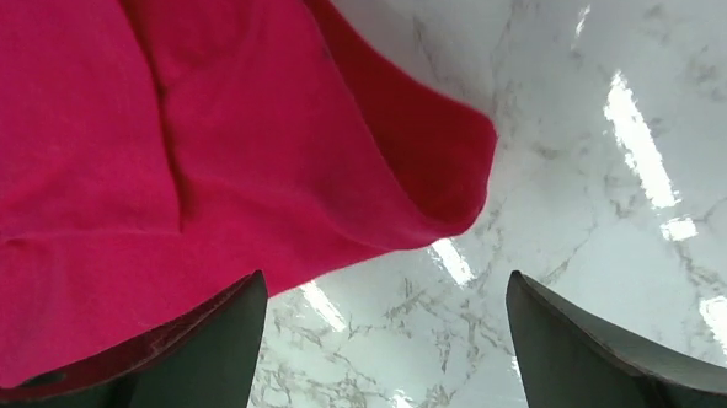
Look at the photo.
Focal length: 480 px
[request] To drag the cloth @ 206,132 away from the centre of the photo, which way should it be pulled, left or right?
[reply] left
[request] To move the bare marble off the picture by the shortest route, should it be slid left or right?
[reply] right
